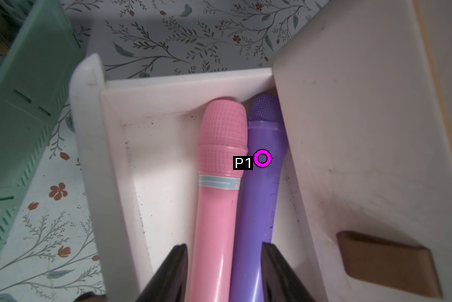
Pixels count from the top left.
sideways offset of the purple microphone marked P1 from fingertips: Right: 3.5 cm.
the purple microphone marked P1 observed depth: 15.6 cm.
